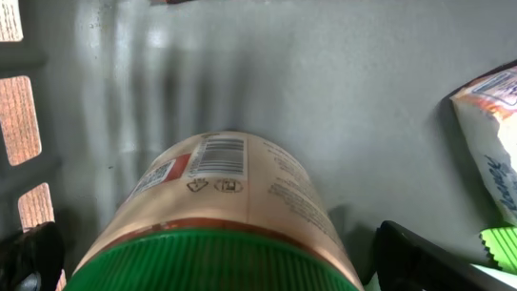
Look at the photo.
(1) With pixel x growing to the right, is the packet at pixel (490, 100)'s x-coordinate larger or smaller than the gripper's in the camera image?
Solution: Larger.
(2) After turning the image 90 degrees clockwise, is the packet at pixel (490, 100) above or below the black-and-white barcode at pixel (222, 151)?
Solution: Below.
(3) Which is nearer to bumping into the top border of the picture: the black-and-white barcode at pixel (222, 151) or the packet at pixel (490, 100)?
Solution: The packet.
